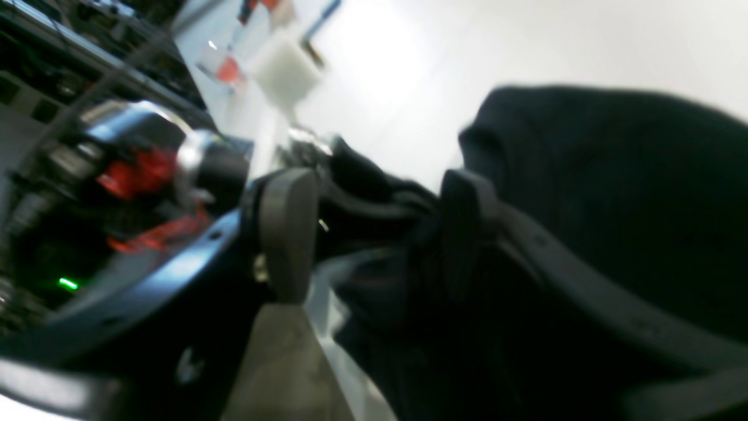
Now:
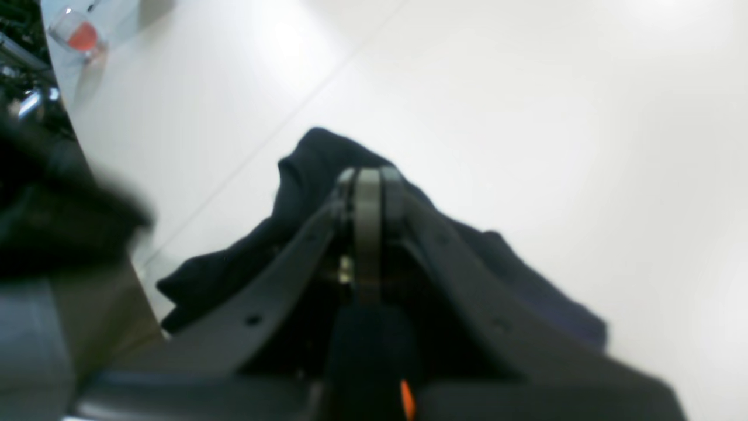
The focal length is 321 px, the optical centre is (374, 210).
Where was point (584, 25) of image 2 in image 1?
out of view
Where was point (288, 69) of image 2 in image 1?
[415, 55]
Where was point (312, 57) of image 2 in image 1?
[440, 37]
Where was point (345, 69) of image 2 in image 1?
[480, 39]
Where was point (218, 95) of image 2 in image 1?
[345, 94]
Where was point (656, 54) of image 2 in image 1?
out of view
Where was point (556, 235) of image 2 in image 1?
out of view
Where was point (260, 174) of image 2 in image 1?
[392, 161]
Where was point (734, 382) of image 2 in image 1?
out of view
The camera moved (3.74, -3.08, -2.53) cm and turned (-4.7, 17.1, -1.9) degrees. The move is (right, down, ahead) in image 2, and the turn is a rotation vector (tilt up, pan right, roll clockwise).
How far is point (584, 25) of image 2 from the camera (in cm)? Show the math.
Match in image 1: out of view, so can't triangulate
Estimated depth ~ 21.9 cm
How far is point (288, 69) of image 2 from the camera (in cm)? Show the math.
Match in image 1: (415, 55)
Lens distortion: small
Corrected for the turn = (415, 55) rotated by (4.7, -17.1, 1.9) degrees = (324, 20)
Disparity in y = 20 - 69 = -49 px
Pixels from centre = 20 - 210 = -190 px
Depth = (focal length * move down - pixels from centre * move ahead) / disparity = (321 * (-3.08) - (-190) * (-2.53)) / (-49) = (-988.68 - 480.7) / (-49) = -1469.38 / (-49) = 30.0 cm
